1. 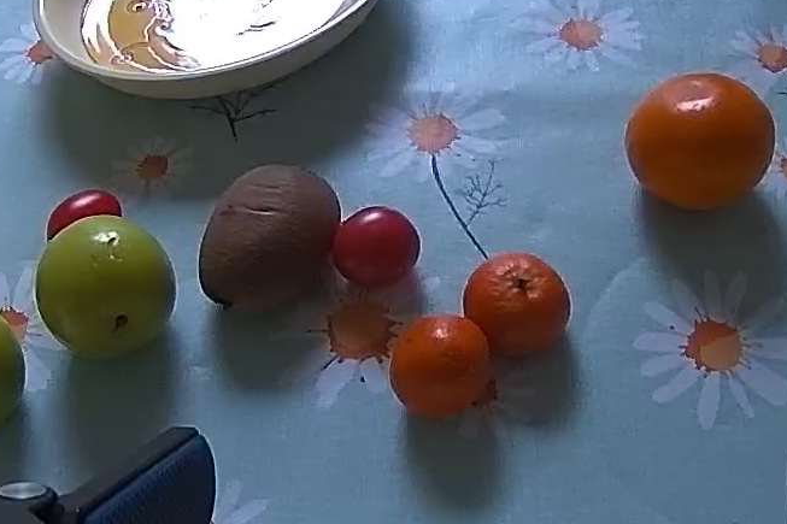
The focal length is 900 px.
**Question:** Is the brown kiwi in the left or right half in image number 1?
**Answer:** left

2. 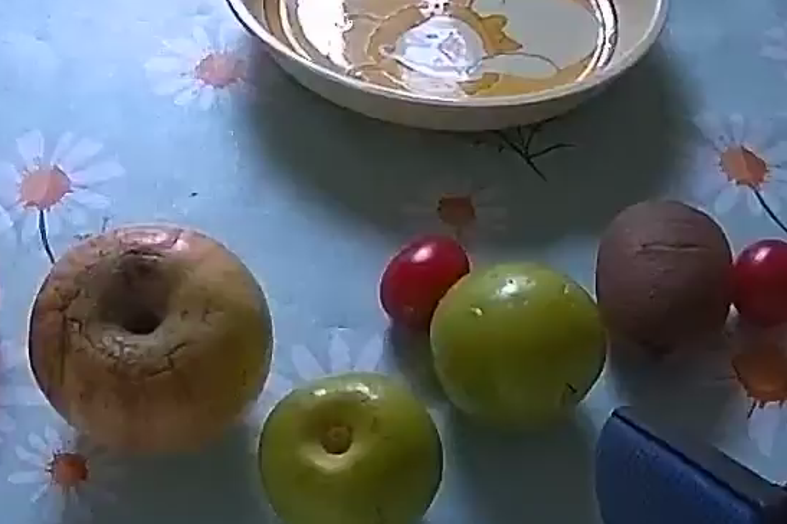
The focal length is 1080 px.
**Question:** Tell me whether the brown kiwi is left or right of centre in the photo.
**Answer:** right

